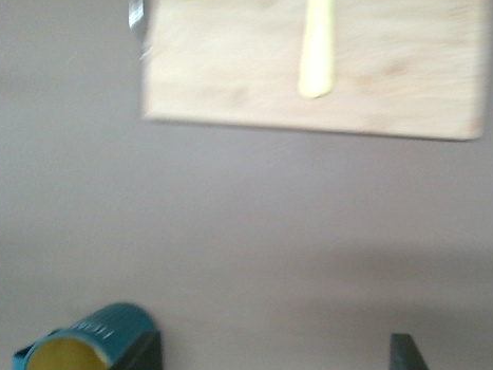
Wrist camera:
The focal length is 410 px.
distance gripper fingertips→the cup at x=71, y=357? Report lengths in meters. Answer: 0.334 meters
